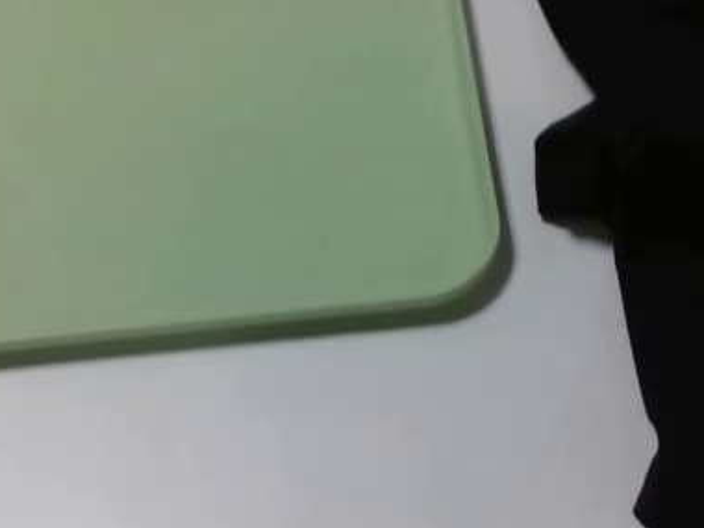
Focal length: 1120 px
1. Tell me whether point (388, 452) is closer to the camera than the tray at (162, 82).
yes
